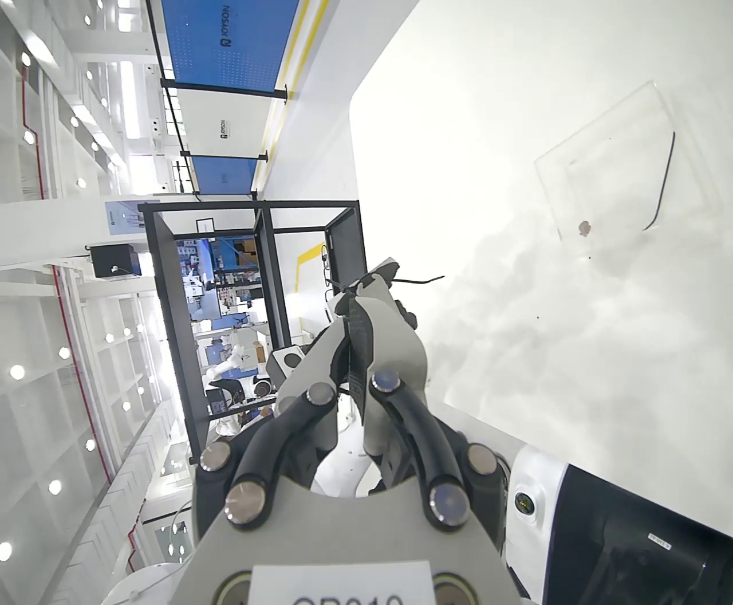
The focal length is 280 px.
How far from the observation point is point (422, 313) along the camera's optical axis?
0.473m

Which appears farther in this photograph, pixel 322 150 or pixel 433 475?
pixel 322 150

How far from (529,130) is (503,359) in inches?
10.19

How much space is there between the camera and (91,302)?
3.933 m

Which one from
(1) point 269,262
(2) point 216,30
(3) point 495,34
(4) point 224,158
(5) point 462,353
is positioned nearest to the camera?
(3) point 495,34

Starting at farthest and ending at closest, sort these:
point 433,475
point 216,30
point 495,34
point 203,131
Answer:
point 203,131 > point 216,30 > point 495,34 > point 433,475

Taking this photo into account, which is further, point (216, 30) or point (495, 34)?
point (216, 30)

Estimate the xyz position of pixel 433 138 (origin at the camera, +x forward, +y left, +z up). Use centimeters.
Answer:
(38.6, -10.8, 23.3)

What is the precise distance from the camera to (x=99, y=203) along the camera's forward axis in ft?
9.982

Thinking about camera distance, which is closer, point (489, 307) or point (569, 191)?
point (569, 191)

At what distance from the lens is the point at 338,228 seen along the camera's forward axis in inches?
49.31

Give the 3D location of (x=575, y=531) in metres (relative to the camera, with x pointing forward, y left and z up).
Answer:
(0.521, -0.451, -0.477)

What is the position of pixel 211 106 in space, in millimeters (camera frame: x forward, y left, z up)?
(2601, 1465, 1921)

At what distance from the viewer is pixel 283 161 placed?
313.6cm

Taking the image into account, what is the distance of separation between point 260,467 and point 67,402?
204.18 inches

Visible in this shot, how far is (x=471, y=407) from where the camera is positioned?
0.398 m

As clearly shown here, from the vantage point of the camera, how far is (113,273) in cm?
282.0

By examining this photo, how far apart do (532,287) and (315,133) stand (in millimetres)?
2436

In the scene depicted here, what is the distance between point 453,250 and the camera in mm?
387

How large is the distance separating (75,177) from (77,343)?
7.536 feet

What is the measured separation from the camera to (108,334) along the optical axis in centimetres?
424.5

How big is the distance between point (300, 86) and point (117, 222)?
2.670m

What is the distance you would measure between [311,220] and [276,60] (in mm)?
1380
